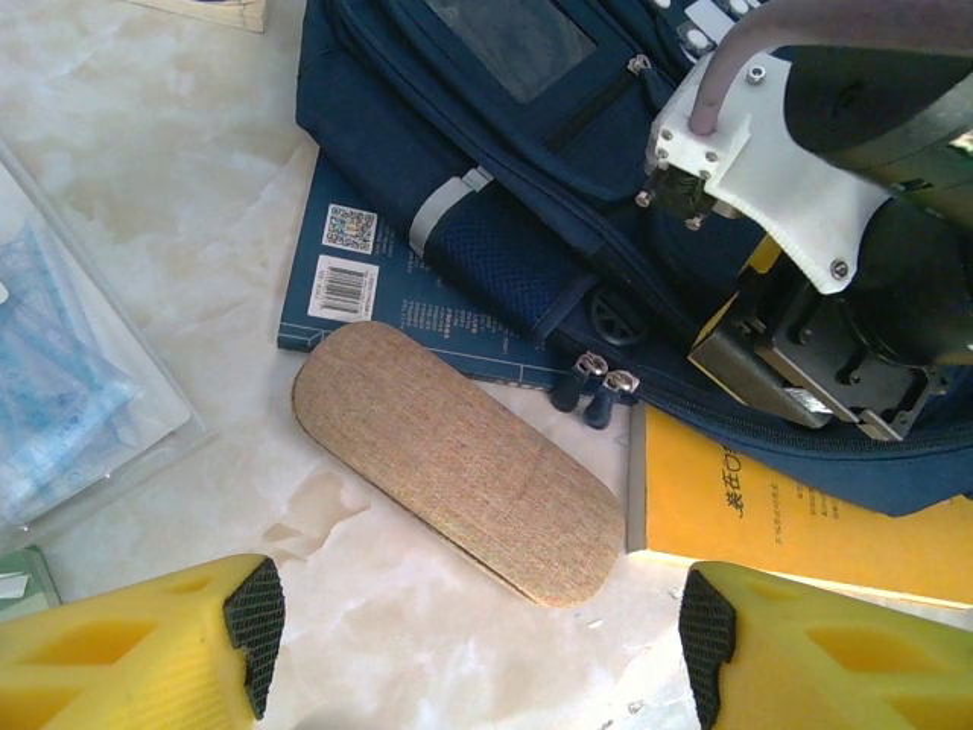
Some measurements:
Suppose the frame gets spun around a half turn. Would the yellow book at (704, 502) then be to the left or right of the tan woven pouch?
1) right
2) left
2
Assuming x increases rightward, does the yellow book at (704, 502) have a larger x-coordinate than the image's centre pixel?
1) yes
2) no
1
